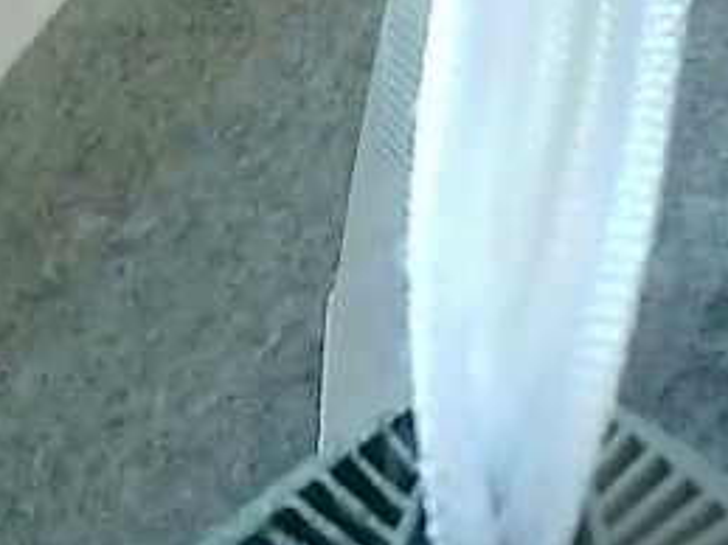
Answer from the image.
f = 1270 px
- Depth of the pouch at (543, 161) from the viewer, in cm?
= 11.1
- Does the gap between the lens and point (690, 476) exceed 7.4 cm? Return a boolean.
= true
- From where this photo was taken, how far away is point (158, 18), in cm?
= 43.6
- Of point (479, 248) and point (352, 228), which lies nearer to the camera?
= point (479, 248)
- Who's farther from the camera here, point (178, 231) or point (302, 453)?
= point (178, 231)
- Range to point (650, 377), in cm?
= 28.1
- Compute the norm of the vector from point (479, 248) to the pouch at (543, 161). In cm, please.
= 1.0
